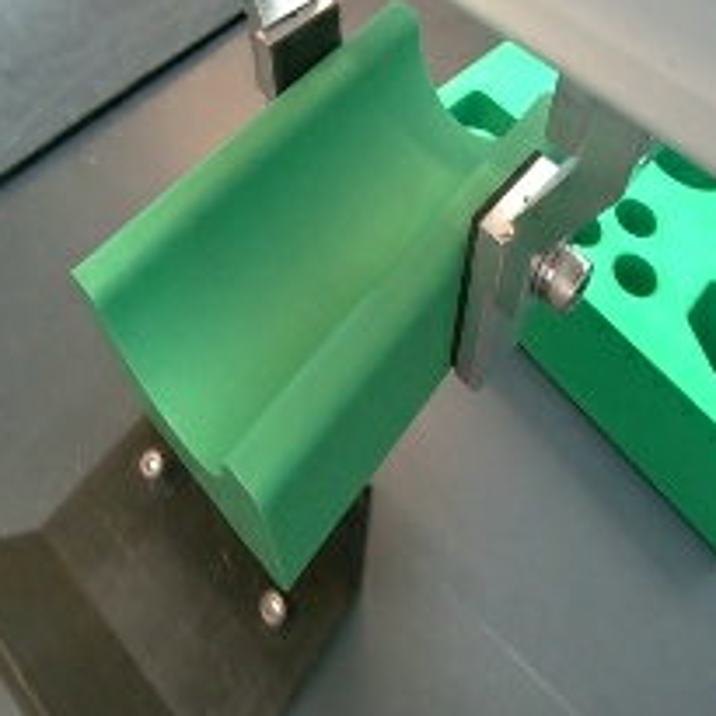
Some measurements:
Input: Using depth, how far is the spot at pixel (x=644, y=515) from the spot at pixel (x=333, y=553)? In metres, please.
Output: 0.153 metres.
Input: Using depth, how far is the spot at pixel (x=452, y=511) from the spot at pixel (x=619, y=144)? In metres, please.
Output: 0.184 metres.
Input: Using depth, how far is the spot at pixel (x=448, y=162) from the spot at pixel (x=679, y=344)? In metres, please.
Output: 0.146 metres.
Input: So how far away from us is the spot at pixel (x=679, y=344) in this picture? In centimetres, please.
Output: 24.3 centimetres.
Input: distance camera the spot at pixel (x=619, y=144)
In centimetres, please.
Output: 9.2 centimetres.
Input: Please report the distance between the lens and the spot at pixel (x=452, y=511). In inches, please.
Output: 10.1 inches.
